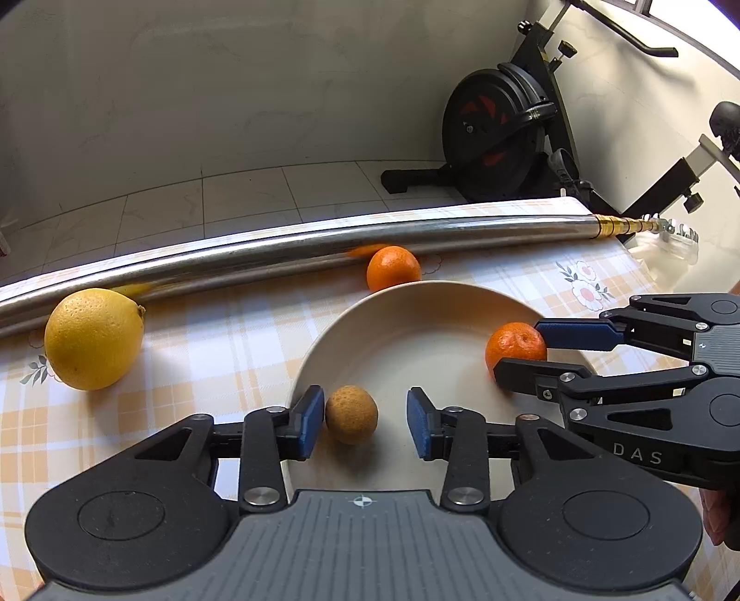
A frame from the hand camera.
What's farther from the viewpoint: pixel x=476, y=51 or pixel x=418, y=215? Reply in plain English.

In terms of distance to the camera, between pixel x=476, y=51 and pixel x=418, y=215 the larger belongs to pixel x=476, y=51.

Camera-to-pixel x=382, y=93 range? Reply in plain English.

The distance from the camera to pixel x=382, y=93 is 1069 mm.

depth of pixel x=473, y=458
Reply in plain English.

The estimated depth of pixel x=473, y=458 from the camera is 75 mm.

What is the distance between the camera and pixel x=493, y=84? Reply in plain English.

The range from the camera to pixel x=493, y=84 is 872 mm.

How far is pixel x=418, y=215 away from pixel x=473, y=458? Reply in plain English.

The Euclidean distance from pixel x=418, y=215 to pixel x=473, y=458 measures 279 mm.

Could you estimate how far pixel x=606, y=246 is from the camera? Reply in plain English.

From the lens, pixel x=606, y=246 is about 342 mm away.

